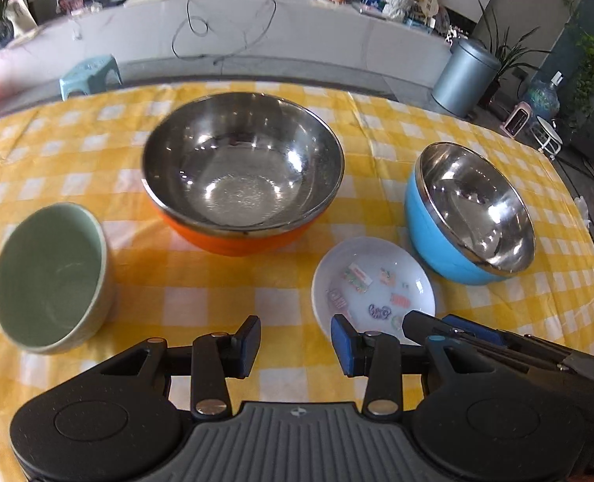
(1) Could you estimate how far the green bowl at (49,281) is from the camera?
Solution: 5.9 inches.
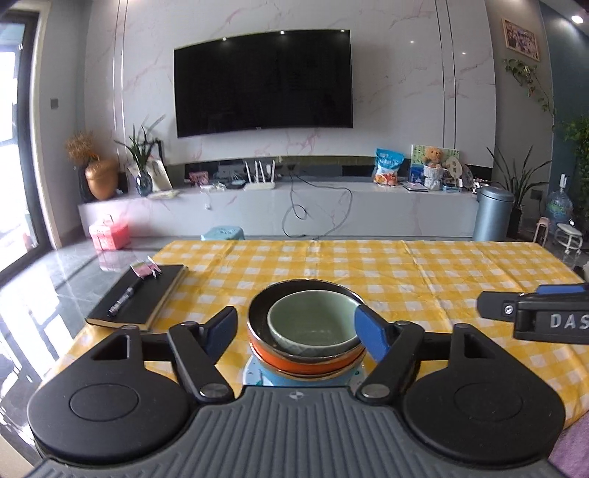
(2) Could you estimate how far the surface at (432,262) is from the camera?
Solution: 22.7 inches.
